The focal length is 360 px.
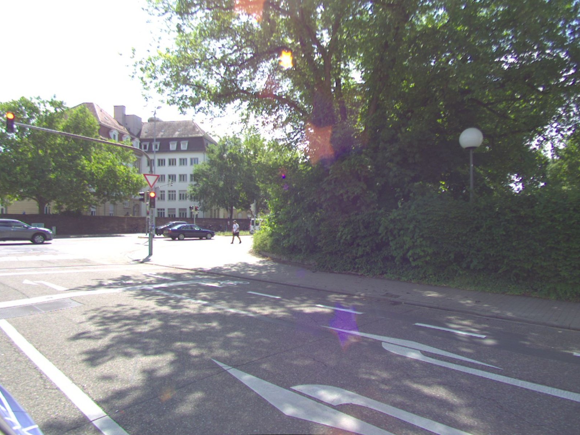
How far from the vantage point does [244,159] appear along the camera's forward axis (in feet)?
218

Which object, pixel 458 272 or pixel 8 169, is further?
pixel 8 169

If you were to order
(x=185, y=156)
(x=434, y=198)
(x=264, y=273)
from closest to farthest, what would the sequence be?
1. (x=434, y=198)
2. (x=264, y=273)
3. (x=185, y=156)

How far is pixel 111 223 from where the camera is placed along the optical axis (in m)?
47.9

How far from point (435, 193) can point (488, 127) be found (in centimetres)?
770

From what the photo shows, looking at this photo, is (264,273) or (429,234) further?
(264,273)

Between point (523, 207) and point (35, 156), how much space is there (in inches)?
1798

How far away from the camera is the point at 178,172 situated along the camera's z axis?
71.0 meters

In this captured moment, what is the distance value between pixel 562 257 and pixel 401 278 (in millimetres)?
3535

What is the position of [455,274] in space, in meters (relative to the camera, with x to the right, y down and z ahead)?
(4.10, 1.36, 8.98)

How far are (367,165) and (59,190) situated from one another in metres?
38.8

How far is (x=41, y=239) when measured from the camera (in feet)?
82.4

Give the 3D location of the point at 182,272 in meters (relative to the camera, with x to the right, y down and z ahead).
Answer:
(-3.58, 1.76, 12.03)

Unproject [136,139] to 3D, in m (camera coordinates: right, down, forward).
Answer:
(-30.30, -15.01, 71.03)

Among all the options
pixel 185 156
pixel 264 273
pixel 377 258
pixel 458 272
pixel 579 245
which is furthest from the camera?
pixel 185 156

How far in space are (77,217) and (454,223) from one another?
46.9 meters

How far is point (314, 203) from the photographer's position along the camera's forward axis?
1306 cm

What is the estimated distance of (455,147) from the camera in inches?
493

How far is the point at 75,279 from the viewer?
963cm

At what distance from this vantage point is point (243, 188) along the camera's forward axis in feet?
202

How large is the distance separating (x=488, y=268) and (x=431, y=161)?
389 centimetres

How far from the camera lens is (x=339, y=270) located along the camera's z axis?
11.2m

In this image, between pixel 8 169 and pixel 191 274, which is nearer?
pixel 191 274
